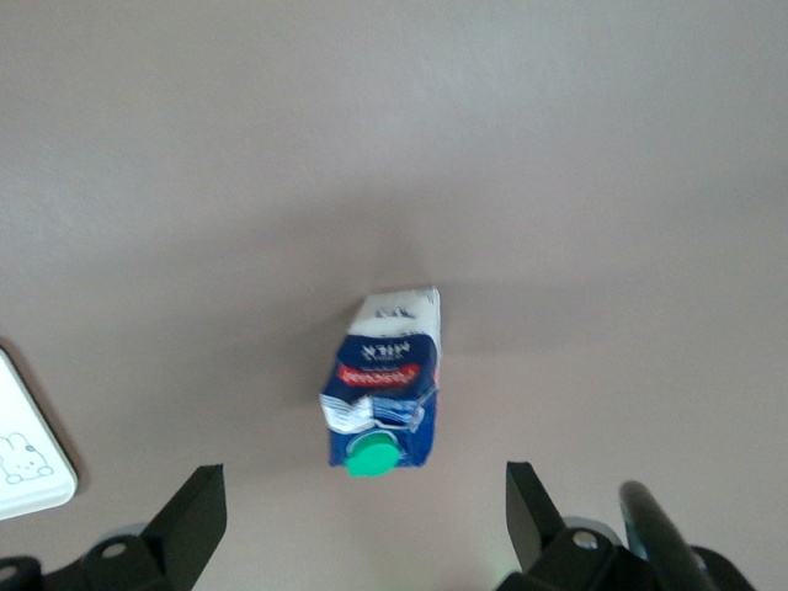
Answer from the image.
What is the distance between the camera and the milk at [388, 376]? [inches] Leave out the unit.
12.7
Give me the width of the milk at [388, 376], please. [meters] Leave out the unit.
0.074
